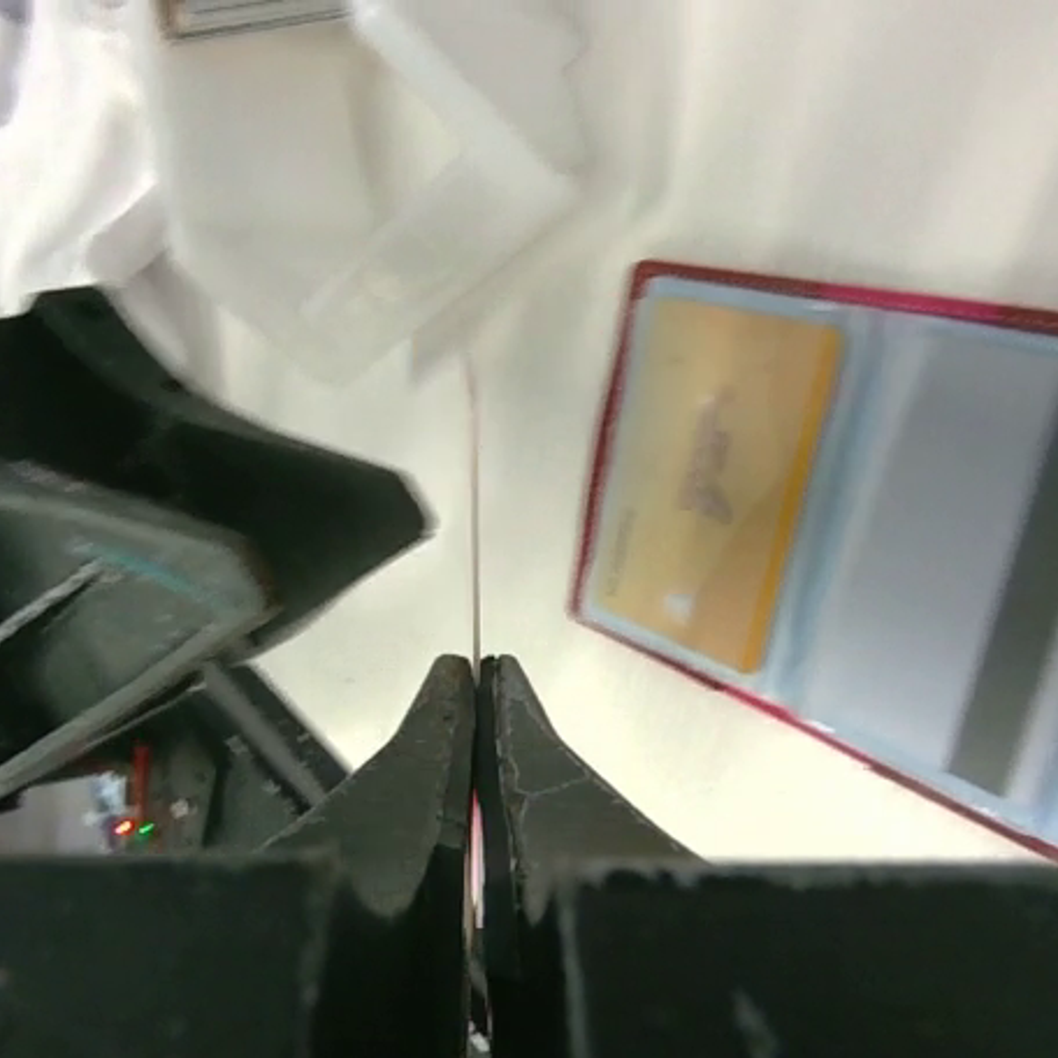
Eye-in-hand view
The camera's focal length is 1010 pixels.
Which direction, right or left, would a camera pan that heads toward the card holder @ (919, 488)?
right

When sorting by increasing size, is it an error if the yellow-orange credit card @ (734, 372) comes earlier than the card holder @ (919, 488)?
no

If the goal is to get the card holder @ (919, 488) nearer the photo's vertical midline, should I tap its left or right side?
right

